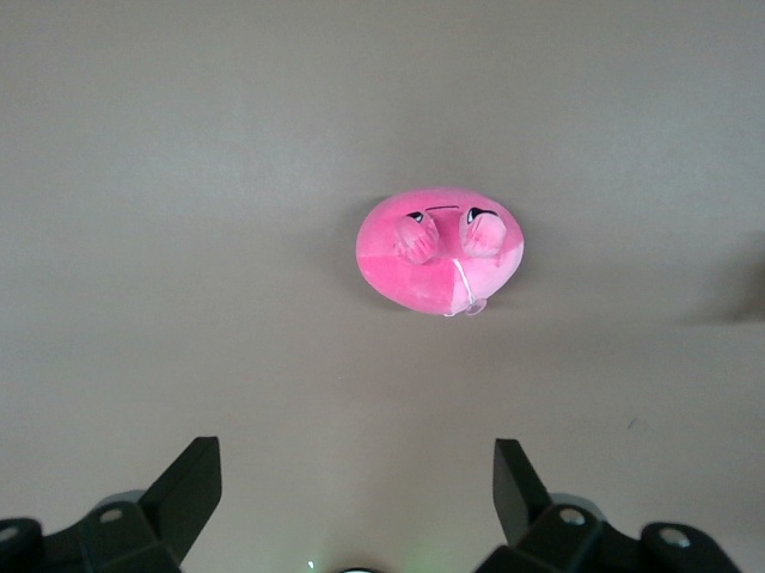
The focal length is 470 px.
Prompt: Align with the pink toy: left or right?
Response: right

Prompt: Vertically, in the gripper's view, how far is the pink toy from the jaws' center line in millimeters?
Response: up: 77

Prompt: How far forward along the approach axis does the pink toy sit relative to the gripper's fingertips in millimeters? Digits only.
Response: 311

